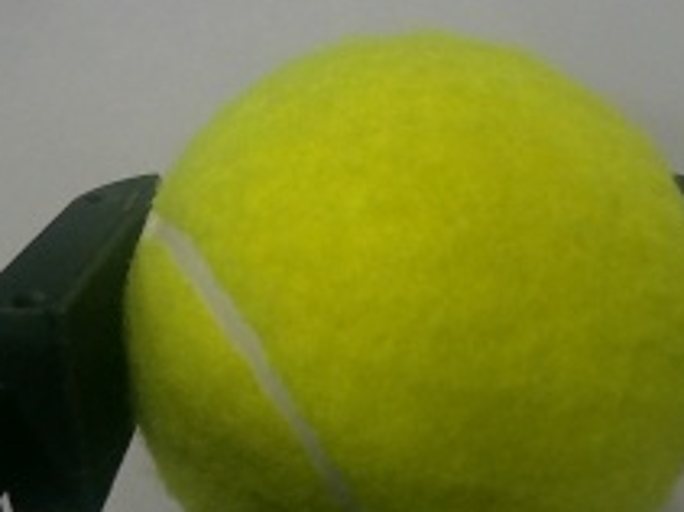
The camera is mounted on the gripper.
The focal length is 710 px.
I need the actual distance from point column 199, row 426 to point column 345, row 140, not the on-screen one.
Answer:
3.2 cm
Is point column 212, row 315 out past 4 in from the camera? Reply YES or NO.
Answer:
NO
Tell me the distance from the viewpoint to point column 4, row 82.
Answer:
The camera is 23.4 cm from point column 4, row 82.
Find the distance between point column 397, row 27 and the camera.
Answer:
Looks like 19.8 cm.
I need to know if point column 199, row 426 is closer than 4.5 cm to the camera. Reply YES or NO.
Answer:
NO
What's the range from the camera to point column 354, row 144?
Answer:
7.0 cm or so.
